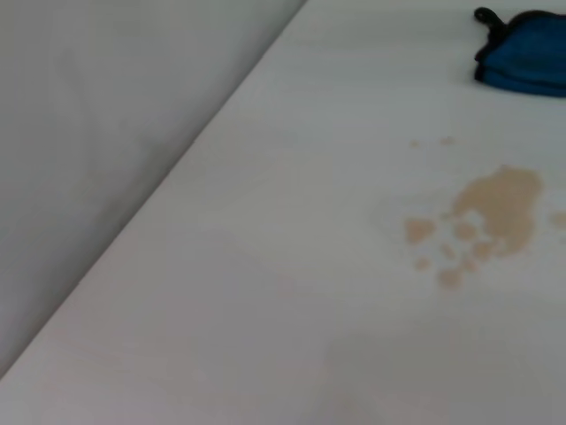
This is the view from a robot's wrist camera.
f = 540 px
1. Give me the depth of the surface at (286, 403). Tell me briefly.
Approximately 15 inches.
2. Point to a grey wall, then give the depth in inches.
(105, 133), 19 inches
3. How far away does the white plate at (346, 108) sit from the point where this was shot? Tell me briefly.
I can't answer that: there isn't a white plate in the photo.
